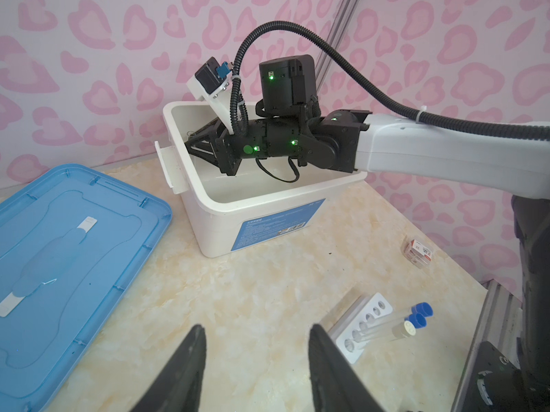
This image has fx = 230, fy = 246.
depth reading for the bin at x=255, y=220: 14.6 inches
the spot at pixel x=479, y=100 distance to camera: 22.7 inches
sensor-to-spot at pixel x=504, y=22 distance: 20.3 inches
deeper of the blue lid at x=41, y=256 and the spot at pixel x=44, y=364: the blue lid at x=41, y=256
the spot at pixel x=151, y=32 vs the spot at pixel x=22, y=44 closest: the spot at pixel x=22, y=44
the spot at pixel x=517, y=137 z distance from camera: 8.6 inches
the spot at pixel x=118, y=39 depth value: 14.5 inches
